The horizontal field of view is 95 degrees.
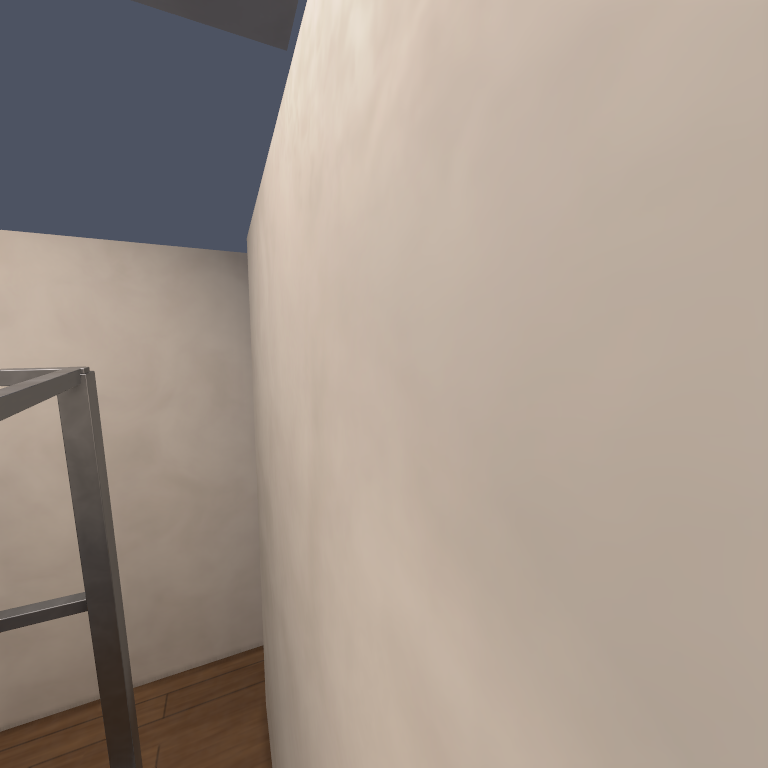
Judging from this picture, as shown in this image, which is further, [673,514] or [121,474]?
[121,474]

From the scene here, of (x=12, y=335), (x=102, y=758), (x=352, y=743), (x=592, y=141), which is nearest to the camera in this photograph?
(x=592, y=141)

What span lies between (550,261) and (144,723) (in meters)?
2.546

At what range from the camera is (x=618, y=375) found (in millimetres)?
84

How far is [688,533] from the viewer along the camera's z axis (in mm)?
73

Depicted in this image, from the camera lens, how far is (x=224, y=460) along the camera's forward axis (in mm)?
1798

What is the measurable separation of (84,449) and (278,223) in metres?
0.605

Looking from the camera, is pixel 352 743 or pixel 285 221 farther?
pixel 285 221

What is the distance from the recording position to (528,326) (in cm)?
10.9

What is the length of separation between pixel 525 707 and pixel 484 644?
0.022 meters

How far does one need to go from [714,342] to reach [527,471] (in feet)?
0.196

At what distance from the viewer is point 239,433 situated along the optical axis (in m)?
1.805

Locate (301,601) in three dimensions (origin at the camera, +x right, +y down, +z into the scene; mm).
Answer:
(-129, 340, 549)

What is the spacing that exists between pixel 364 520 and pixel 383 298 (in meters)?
0.160

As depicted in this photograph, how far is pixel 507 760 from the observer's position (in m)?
0.127

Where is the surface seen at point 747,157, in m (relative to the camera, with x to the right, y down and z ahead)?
(0.064, -0.040, 0.062)

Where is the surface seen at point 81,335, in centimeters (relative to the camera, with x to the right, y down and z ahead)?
(-127.5, -20.4, 147.9)

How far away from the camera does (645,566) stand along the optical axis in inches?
3.18

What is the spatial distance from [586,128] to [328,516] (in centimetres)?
35.3

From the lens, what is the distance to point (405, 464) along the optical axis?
0.191 metres

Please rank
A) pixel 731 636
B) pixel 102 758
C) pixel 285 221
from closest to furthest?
pixel 731 636 → pixel 285 221 → pixel 102 758

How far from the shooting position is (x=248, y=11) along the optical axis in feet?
4.979

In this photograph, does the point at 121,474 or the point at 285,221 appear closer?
the point at 285,221
